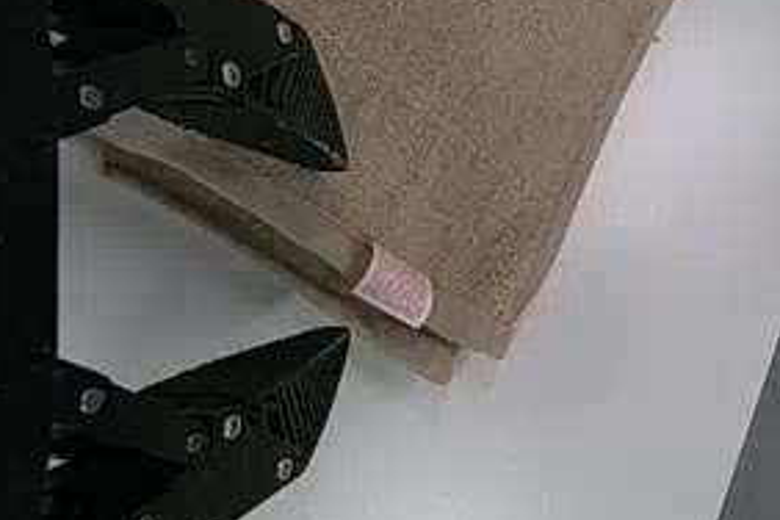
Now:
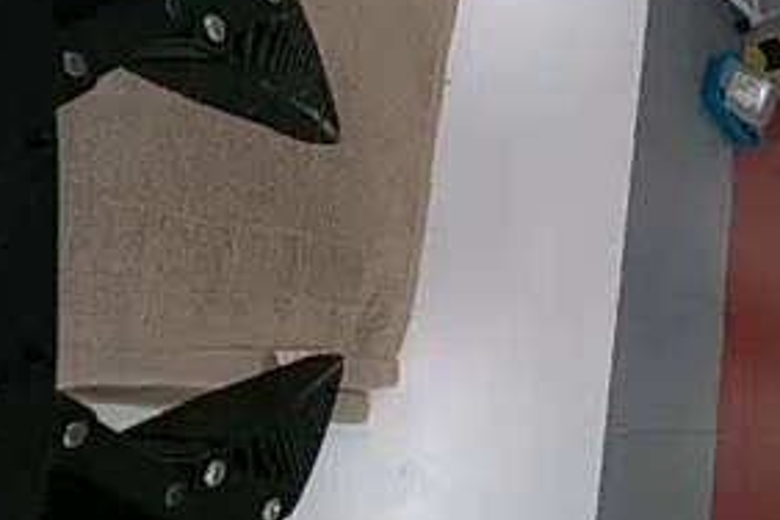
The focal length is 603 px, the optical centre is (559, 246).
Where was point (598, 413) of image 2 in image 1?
out of view
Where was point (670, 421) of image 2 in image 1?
out of view
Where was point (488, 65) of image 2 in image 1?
[543, 360]
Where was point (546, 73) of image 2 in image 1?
[626, 377]
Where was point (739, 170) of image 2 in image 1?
out of view
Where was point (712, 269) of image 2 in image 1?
out of view
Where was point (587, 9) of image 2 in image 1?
[708, 295]
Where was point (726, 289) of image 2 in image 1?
out of view
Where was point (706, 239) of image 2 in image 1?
out of view
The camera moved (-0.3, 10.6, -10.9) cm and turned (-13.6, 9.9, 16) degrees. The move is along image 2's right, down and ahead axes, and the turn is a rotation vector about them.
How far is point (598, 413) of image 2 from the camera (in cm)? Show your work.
In image 1: out of view, so can't triangulate
Depth by eye ≈ 42.4 cm
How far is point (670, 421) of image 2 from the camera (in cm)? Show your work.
In image 1: out of view, so can't triangulate
Depth by eye ≈ 182.6 cm
